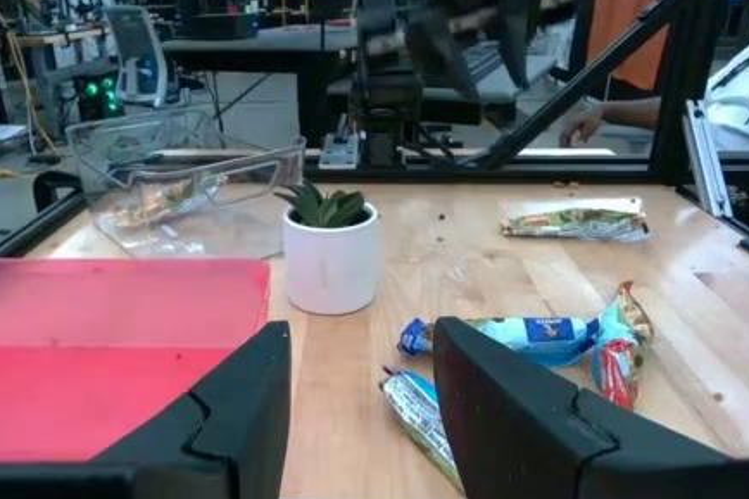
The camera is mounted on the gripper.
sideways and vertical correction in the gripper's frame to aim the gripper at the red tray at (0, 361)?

23.0 centimetres left, 16.3 centimetres down

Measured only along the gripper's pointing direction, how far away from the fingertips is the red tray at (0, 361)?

around 24.6 centimetres

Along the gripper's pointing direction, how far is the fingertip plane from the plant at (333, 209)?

around 31.2 centimetres

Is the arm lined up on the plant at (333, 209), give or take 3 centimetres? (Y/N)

N

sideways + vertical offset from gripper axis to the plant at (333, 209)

1.0 centimetres right, 6.9 centimetres down

